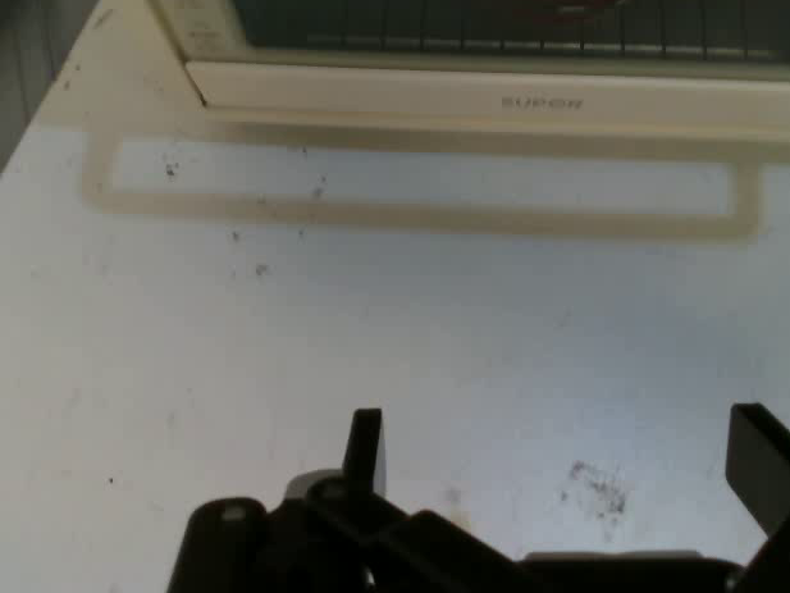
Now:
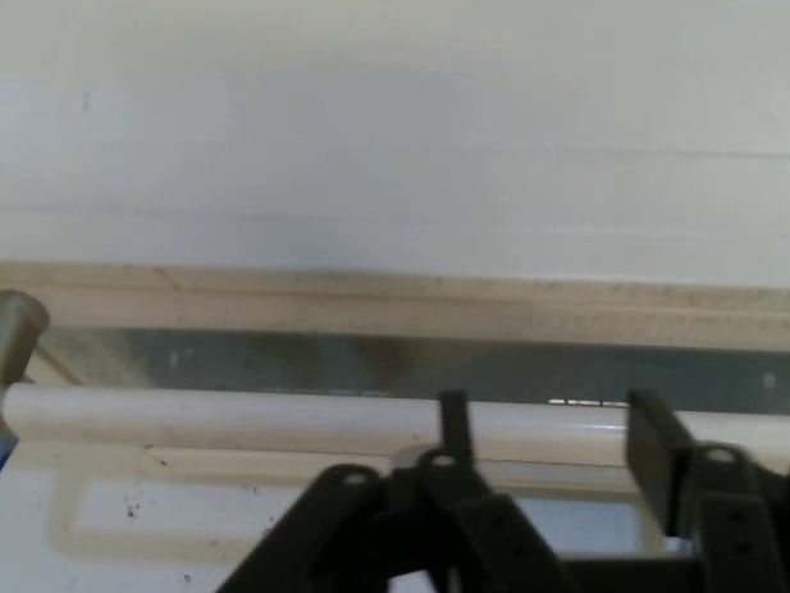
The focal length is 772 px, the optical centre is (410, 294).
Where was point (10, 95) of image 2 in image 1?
out of view
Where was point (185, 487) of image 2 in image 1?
[227, 148]
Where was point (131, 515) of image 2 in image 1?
[170, 174]
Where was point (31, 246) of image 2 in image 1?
out of view
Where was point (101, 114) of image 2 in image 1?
out of view
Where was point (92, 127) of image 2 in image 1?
out of view
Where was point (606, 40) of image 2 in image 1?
out of view
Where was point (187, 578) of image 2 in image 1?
[234, 234]
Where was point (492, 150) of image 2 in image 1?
out of view
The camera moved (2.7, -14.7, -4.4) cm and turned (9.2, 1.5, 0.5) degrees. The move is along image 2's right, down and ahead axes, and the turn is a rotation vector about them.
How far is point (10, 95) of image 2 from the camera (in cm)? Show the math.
Match in image 1: out of view, so can't triangulate
Estimated depth ≈ 29.3 cm
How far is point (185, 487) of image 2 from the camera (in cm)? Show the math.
Match in image 1: (227, 148)
Lens distortion: small
Without the rotation = (227, 148) rotated by (-9.2, -1.5, -0.5) degrees = (208, 275)
Shift in y = 275 − 487 = -212 px
Pixels from centre = 275 − 294 = -19 px
Depth = (focal length × move down − pixels from centre × move ahead) / shift = (772 × (-14.7) − (-19) × (-4.4)) / (-212) = (-11348.4 − 83.6) / (-212) = -11432 / (-212) = 53.9 cm
